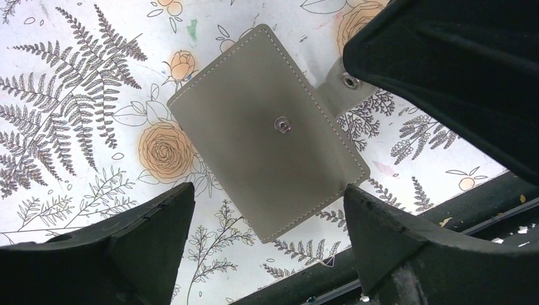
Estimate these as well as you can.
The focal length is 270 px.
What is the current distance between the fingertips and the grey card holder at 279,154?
2.1 cm
